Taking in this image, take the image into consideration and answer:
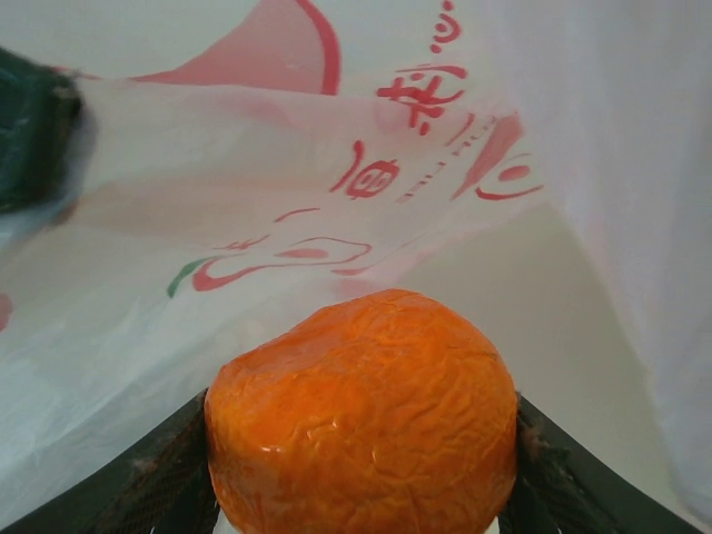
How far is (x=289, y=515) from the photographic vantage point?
6.2cm

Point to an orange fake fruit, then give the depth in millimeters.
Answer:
(362, 412), 65 millimeters

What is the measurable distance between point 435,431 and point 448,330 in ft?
0.063

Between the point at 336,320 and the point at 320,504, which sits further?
the point at 336,320

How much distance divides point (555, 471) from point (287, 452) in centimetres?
3.8

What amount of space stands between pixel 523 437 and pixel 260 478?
1.66 inches

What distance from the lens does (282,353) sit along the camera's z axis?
80 mm

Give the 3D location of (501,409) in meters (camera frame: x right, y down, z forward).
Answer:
(0.024, 0.024, 0.072)

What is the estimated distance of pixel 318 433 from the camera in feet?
0.207

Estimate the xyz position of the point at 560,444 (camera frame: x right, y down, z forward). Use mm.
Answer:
(31, 27, 65)

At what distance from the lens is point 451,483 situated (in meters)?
0.064

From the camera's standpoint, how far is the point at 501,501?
2.83 inches

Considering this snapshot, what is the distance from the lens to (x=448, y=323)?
8.1 centimetres

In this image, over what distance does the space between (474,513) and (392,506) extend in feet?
0.049

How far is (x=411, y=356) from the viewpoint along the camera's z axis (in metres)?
0.073

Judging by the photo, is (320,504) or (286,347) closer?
(320,504)

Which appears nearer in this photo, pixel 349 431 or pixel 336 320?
pixel 349 431

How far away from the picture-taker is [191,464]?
0.072 meters
